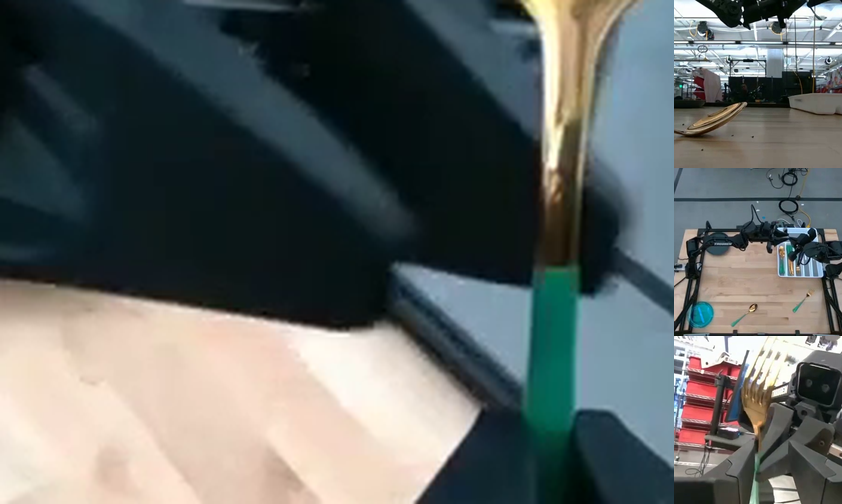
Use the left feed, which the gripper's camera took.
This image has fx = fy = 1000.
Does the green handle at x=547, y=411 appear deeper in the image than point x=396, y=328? no
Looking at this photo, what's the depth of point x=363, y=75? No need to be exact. The camera is 15 cm from point x=363, y=75.
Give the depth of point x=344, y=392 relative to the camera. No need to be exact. Roughly 56 cm.
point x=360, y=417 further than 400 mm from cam yes
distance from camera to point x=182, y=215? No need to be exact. Its depth is about 11 cm.
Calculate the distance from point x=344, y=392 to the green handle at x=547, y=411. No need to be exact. Close to 47 cm.
